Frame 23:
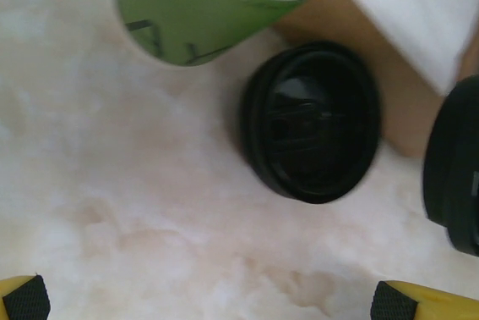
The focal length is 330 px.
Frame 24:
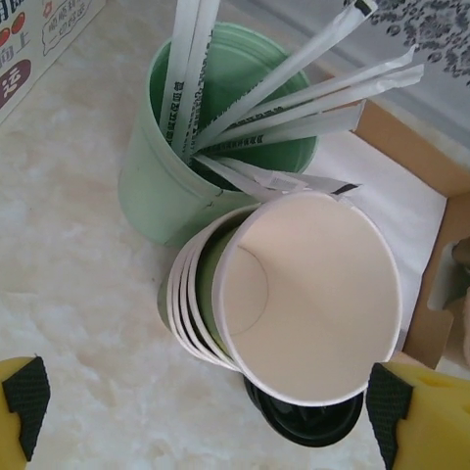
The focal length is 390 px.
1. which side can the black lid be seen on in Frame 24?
Right.
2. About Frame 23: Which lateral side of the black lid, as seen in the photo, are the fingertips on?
Left.
